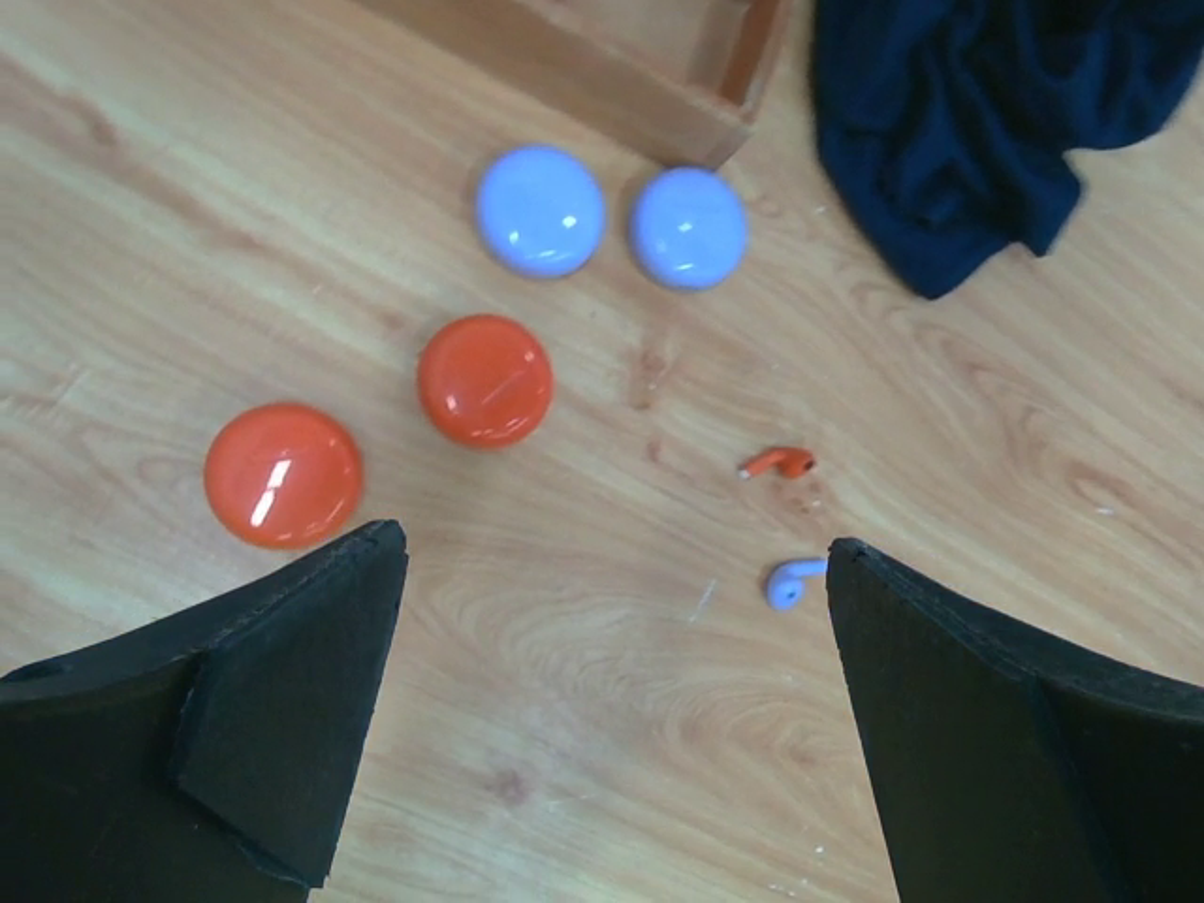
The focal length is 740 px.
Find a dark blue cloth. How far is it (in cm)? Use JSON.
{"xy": [950, 102], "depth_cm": 31.3}
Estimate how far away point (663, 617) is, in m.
0.301
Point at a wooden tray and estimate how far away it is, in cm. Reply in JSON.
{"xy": [666, 76], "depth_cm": 26.1}
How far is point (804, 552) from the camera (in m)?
0.324
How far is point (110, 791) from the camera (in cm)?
6.7
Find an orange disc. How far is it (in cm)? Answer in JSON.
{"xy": [283, 465], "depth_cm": 24.0}
